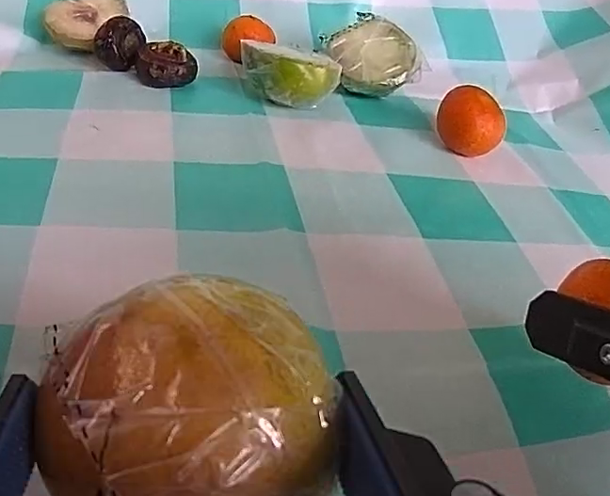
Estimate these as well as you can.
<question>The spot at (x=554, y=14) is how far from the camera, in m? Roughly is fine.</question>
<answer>0.49</answer>
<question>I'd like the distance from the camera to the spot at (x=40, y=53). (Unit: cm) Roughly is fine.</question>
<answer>37</answer>
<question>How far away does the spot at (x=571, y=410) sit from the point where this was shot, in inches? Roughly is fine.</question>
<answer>8</answer>
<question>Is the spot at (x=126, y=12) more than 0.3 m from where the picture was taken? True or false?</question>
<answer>true</answer>
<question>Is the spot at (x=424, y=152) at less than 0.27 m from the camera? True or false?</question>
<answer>false</answer>
